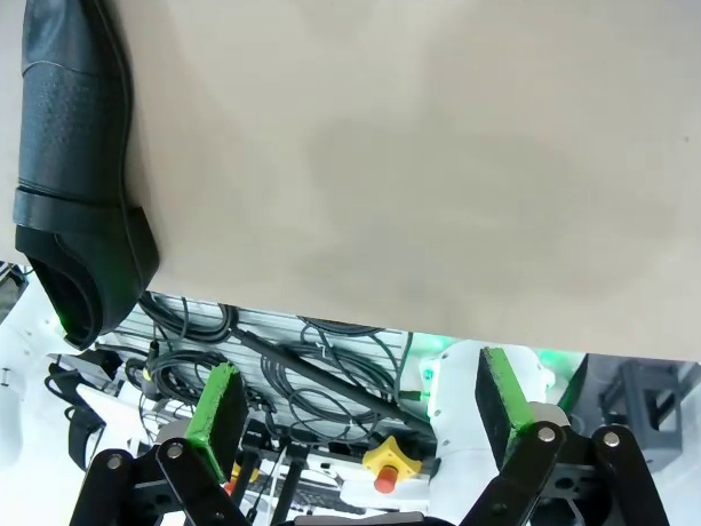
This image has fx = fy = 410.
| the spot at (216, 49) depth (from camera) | 198 mm |
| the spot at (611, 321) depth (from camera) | 252 mm |
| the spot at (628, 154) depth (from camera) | 178 mm |
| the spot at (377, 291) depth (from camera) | 290 mm |
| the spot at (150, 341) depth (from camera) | 726 mm |
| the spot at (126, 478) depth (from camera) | 78 mm |
